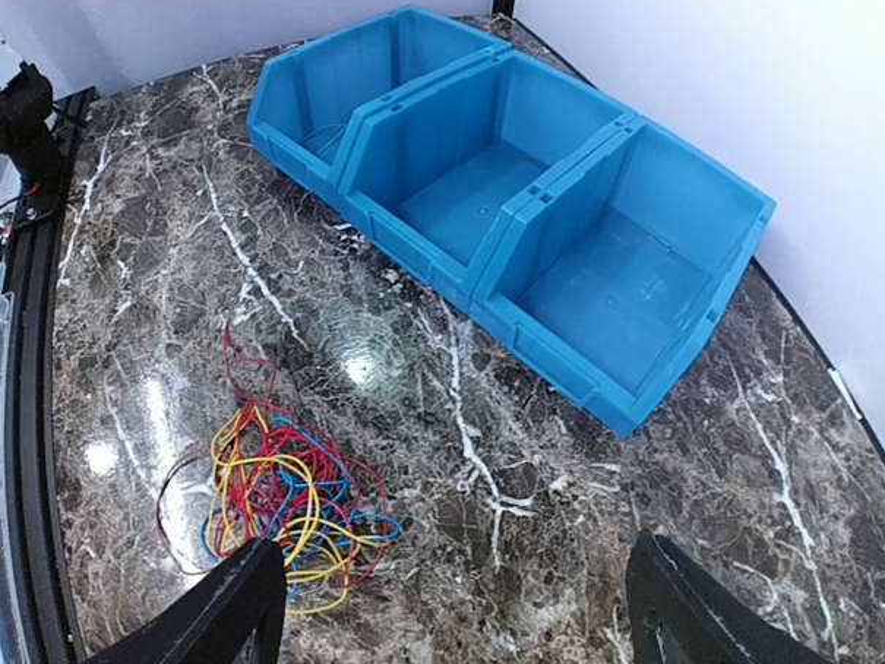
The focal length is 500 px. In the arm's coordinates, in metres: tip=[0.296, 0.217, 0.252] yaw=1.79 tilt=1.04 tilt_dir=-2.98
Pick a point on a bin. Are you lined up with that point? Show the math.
Bin: at (493, 236)
Going straight down, the gripper lands at: (417, 598)
Error right in the picture ≈ 0.041 m
Error up in the picture ≈ 0.227 m
Picture right, in the arm's axes = (cos(yaw), sin(yaw)) = (cos(1.79), sin(1.79)) = (-0.217, 0.976)
Picture up, in the arm's axes = (-sin(yaw), cos(yaw)) = (-0.976, -0.217)
Move = error right × picture right + error up × picture up = 0.041 × (-0.217, 0.976) + 0.227 × (-0.976, -0.217) = (-0.230, -0.009) m
Goal = tip + move = (0.296, 0.217) + (-0.230, -0.009) = (0.066, 0.208) m
Length of the move = √((-0.230)² + (-0.009)²) = 0.230 m
Lined up (within 0.02 m)? 0.230 ≥ 0.02, so no
